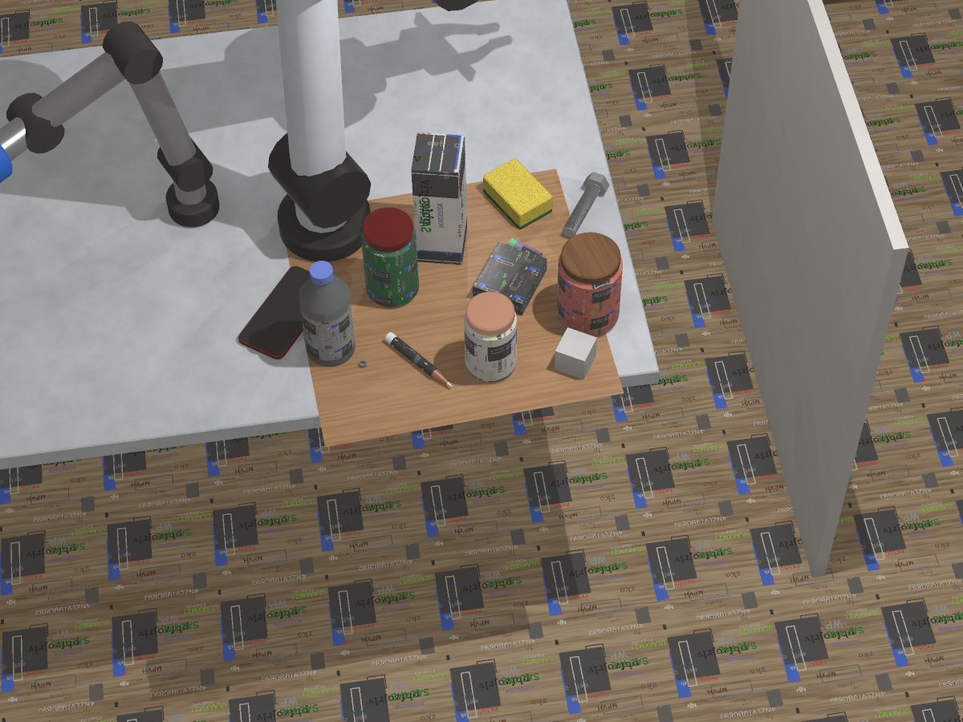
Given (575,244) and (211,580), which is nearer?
(575,244)

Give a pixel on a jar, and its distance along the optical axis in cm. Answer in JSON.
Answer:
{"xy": [490, 336], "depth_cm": 262.5}

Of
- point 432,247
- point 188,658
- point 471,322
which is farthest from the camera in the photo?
point 188,658

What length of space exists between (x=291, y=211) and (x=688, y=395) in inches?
36.00

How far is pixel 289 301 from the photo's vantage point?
278.2 cm

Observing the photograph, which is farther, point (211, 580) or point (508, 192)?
point (211, 580)

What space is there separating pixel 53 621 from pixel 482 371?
955mm

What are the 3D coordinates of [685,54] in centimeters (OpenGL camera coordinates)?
(39.7, 59.5, -391.9)

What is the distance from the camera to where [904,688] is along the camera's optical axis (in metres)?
3.13

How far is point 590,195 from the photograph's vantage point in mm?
2865

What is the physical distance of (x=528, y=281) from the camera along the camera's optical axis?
2773mm

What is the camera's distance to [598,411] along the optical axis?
11.276 feet

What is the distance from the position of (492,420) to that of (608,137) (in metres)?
0.68

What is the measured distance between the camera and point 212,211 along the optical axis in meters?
2.86

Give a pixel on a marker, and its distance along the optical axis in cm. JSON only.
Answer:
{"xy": [415, 358], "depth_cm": 271.7}

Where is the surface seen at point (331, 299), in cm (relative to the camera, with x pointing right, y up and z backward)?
(-19.5, 8.0, -262.5)

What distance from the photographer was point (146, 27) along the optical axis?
397.9 centimetres

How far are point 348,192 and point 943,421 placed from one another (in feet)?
4.00

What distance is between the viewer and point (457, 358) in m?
2.73
